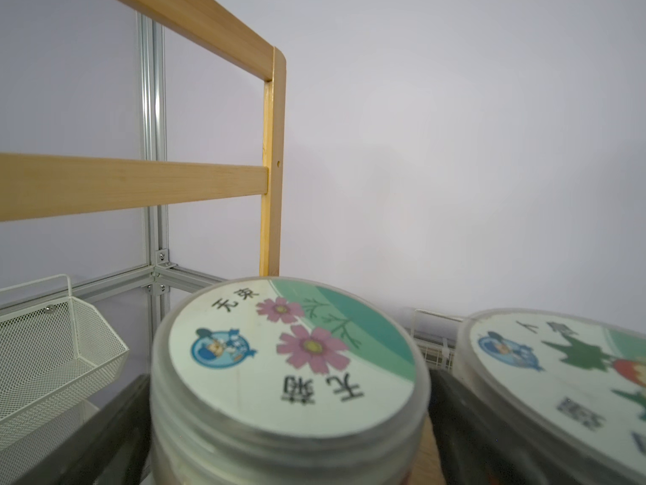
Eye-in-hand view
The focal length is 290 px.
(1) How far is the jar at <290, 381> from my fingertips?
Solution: 1.0 in
